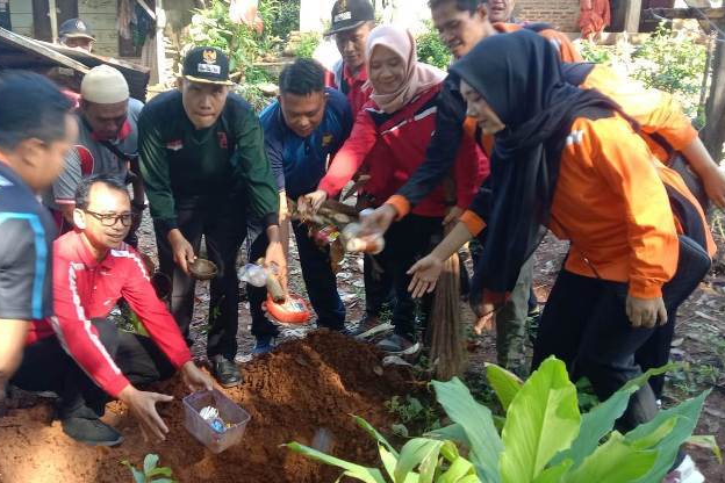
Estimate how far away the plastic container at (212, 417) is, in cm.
302.0
